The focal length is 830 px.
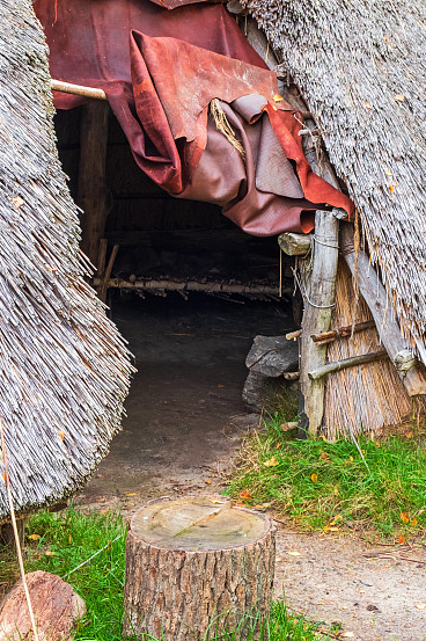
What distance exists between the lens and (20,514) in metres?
3.04

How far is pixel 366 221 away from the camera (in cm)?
447

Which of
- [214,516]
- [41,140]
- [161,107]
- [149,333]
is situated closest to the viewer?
[214,516]

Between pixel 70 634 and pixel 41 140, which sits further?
pixel 41 140

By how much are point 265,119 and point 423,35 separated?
4.29 ft

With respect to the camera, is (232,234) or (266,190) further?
(232,234)

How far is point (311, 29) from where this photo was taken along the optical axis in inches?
187

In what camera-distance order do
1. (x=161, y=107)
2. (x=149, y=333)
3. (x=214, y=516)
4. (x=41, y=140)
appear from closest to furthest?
(x=214, y=516), (x=41, y=140), (x=161, y=107), (x=149, y=333)

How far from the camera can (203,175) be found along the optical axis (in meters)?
4.64

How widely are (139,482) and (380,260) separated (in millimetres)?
1971

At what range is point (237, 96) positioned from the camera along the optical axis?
15.7 feet

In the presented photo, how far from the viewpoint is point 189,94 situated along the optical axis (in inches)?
181

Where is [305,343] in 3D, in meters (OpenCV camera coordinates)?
(0.55, 0.14, 4.97)

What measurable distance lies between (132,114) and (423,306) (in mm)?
1909

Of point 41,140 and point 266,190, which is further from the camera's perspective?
point 266,190

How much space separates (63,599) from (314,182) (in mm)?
2697

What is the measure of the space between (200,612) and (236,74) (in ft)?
10.4

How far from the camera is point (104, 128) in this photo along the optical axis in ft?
23.5

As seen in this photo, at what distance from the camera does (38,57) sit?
3845 millimetres

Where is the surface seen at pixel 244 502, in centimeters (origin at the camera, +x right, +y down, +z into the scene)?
(18, 102, 472)

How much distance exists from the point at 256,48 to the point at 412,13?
3.60 ft

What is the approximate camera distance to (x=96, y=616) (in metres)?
3.18

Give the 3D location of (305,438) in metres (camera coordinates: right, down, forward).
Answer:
(0.56, 0.71, 5.06)
